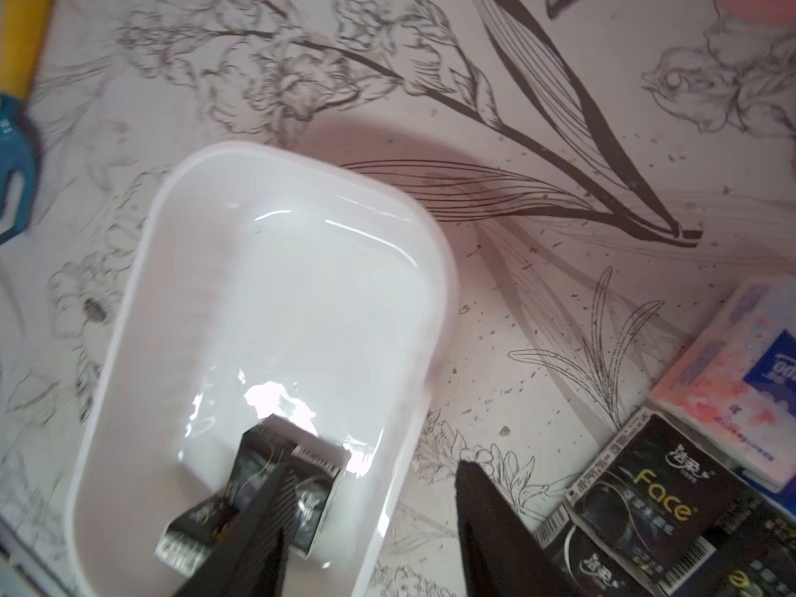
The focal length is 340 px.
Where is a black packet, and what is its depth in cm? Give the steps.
Location: (653, 492)
Endpoints: (614, 550), (699, 448)
Size in the image = √((699 − 614)² + (550 − 448)²) = 133 px
Real size ≈ 6.3 cm
Distance from the camera = focal length × real size ÷ size in the image = 340 × 6.3 ÷ 133 = 16.1 cm
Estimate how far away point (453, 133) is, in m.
0.209
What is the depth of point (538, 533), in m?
0.190
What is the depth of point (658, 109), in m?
0.186
